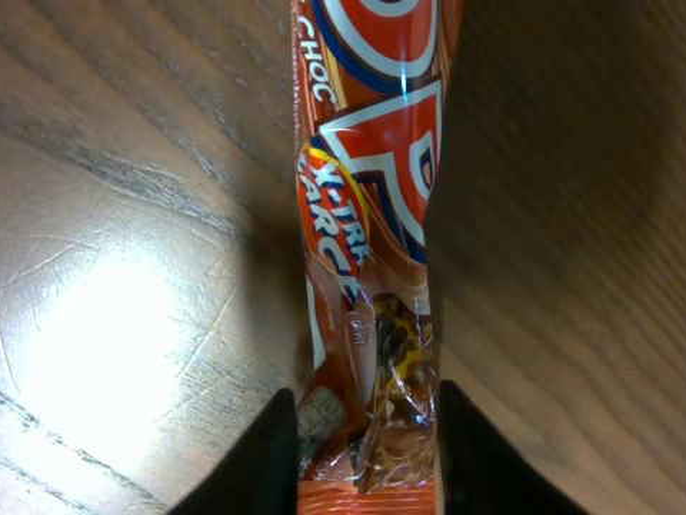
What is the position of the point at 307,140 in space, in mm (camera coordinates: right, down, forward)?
(-6, -21, 83)

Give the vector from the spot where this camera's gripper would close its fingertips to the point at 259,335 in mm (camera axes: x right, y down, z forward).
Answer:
(-25, -14, 27)

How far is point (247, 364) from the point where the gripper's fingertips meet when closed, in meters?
0.040

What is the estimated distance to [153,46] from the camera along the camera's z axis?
0.100 metres

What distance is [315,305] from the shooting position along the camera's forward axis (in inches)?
3.62

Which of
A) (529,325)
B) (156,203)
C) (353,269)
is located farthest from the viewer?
(529,325)

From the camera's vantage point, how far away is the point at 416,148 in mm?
80

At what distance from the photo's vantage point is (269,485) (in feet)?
0.224

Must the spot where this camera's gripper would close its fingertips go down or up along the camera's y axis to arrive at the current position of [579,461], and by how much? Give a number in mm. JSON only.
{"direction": "down", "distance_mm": 33}

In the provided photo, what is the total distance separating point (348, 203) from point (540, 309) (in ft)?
0.259

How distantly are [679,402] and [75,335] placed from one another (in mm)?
183

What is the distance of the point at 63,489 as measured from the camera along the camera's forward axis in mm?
125

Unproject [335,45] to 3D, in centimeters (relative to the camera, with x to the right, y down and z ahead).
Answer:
(-0.1, -3.5, 7.6)

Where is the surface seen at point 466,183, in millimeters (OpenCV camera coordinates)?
(32, -19, 119)

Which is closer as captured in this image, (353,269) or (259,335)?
(353,269)

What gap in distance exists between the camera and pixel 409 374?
0.292 feet

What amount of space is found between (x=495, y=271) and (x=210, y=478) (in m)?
0.092

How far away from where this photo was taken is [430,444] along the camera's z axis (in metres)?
0.091

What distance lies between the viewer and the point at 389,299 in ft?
0.286

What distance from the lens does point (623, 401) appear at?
146 mm

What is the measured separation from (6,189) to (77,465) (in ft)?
0.238

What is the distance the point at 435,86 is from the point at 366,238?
0.029 meters

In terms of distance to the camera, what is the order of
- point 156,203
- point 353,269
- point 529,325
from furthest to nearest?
point 529,325 → point 156,203 → point 353,269

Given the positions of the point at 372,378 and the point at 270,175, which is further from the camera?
the point at 270,175

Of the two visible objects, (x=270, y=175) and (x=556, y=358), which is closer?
(x=270, y=175)

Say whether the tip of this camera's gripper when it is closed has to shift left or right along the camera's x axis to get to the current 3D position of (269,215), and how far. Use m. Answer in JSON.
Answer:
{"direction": "left", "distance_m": 0.021}

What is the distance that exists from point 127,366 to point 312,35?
91mm
